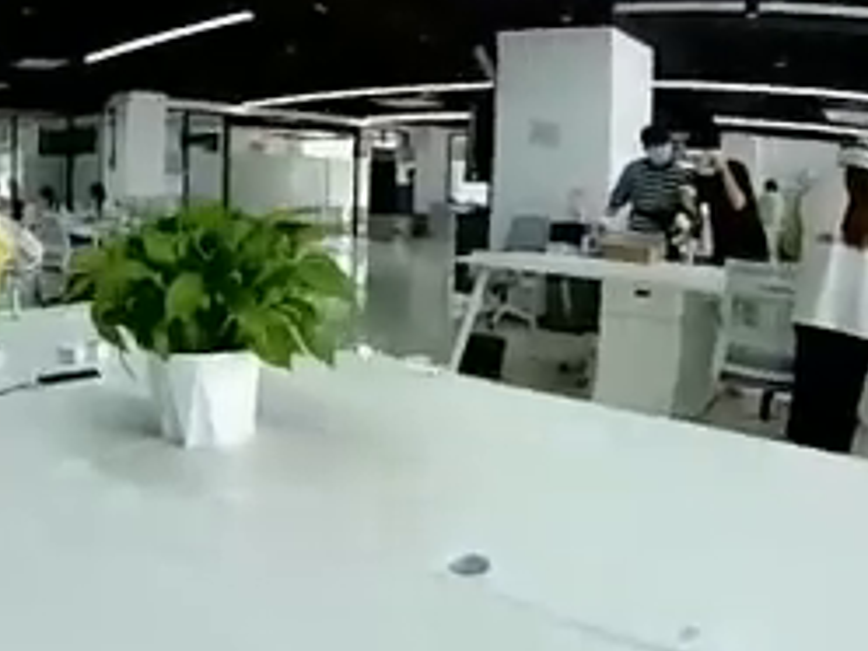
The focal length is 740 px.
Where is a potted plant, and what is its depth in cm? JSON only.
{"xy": [218, 292], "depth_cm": 87.0}
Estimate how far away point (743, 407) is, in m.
3.341
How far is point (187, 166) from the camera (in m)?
5.845
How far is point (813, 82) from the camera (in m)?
5.481
